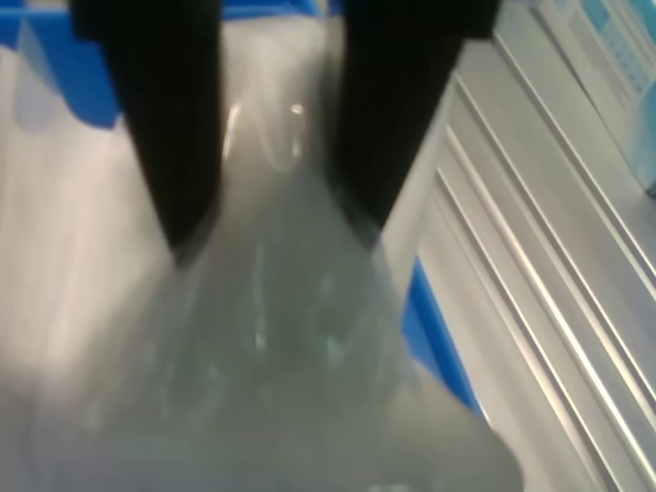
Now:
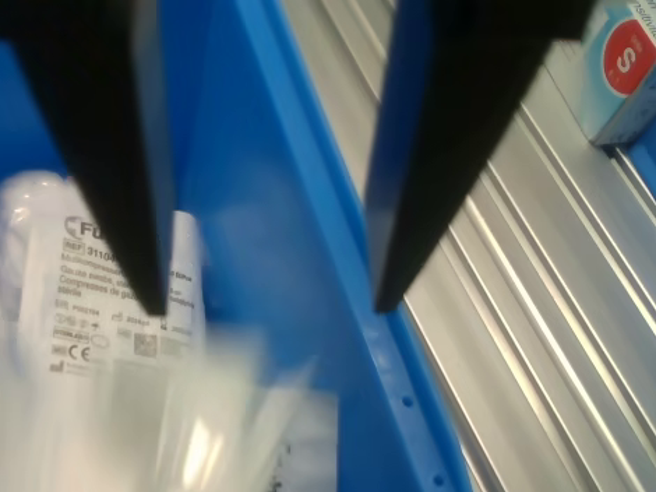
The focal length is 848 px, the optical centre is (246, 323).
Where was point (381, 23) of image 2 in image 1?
hidden
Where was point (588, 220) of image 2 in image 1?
[645, 274]
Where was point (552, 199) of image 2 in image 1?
[606, 251]
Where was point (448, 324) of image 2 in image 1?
[501, 385]
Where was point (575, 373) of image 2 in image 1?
[635, 439]
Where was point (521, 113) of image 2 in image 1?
[573, 161]
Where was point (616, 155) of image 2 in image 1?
out of view
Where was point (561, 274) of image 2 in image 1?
[618, 332]
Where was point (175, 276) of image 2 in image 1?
hidden
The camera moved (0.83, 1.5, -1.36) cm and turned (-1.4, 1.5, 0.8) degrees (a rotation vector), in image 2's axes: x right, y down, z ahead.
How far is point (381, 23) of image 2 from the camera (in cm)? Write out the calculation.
In image 1: hidden, so can't triangulate
Depth by eye ~ 46.3 cm
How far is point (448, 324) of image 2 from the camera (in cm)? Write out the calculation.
In image 1: (501, 385)
Lens distortion: small
Corrected for the turn = (501, 385) rotated by (1.4, -1.5, -0.8) degrees = (477, 360)
Disparity in y = 360 - 324 = 36 px
Pixels from centre = 360 - 323 = 37 px
Depth = (focal length * move down - pixels from centre * move ahead) / disparity = (848 * 1.5 - 37 * (-1.36)) / 36 = (1272 - (-50.32)) / 36 = 1322.32 / 36 = 36.7 cm
